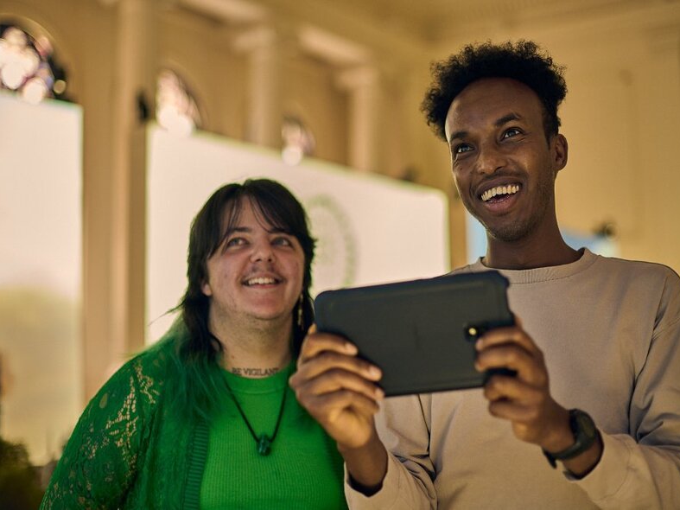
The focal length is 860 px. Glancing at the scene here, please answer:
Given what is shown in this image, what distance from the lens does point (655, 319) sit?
1549 mm

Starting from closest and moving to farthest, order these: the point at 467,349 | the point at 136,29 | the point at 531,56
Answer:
the point at 467,349
the point at 531,56
the point at 136,29

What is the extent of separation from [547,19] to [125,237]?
517cm

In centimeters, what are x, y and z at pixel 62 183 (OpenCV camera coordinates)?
(-146, -38, 455)

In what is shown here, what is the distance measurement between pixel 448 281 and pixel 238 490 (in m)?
0.99

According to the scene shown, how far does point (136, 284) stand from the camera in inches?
245

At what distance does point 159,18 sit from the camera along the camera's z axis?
24.4 feet

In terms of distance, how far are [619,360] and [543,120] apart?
518mm

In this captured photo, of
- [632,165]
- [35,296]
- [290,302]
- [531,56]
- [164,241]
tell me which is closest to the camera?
[531,56]

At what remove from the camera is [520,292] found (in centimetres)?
166

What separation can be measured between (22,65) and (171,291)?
10.2ft

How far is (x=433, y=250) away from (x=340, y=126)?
237 cm

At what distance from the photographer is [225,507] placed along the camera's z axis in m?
1.99

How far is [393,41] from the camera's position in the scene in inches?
375

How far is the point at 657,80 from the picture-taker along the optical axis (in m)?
8.70

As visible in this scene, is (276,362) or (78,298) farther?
(78,298)

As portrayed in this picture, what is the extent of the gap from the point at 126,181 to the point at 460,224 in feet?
13.0

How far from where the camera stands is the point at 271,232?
7.35ft

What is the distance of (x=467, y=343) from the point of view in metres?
1.28

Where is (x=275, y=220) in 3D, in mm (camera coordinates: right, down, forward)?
(-168, -89, 2246)

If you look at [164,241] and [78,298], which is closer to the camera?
[78,298]

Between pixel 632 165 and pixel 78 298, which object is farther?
pixel 632 165

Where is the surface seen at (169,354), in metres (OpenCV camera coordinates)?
(-0.44, 0.26, 2.23)
